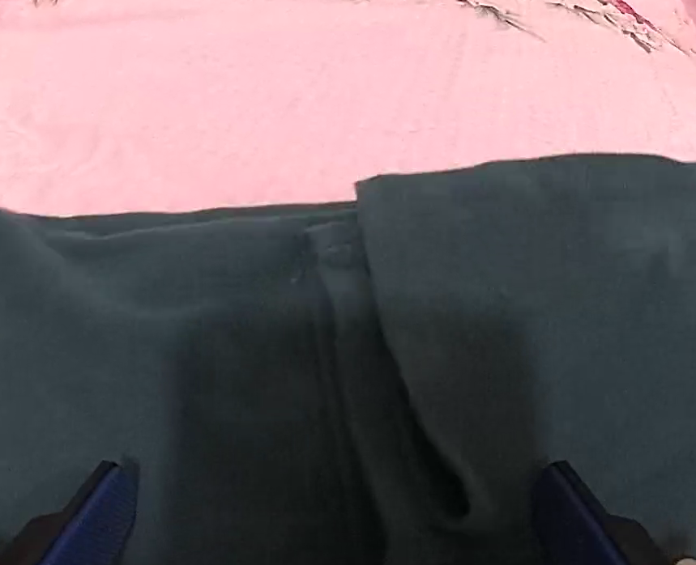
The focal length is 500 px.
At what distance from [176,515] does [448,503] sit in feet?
0.214

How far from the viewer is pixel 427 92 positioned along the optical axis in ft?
0.778

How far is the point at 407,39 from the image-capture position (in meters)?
0.275

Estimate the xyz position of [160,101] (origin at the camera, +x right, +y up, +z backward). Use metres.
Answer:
(-0.089, 0.089, -0.218)

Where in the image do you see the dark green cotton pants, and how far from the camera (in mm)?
[186,380], 124 mm

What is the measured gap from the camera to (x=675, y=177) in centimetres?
17.7

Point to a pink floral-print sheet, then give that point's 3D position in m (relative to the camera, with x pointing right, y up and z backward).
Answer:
[251, 80], at (-0.047, 0.102, -0.232)

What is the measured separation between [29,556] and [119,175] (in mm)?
156

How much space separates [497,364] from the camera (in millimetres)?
128

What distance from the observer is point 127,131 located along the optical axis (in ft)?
0.666

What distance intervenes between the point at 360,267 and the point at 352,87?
12.7 centimetres

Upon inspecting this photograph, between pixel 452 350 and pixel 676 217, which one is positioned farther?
pixel 676 217

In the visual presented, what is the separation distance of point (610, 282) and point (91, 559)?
164 millimetres

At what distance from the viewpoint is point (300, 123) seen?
211 mm

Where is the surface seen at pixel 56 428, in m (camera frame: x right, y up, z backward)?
(-0.077, -0.037, -0.112)

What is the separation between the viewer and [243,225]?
158 mm

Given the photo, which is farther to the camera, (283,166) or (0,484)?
(283,166)

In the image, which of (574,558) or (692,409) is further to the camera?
(692,409)

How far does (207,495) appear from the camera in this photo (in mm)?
108
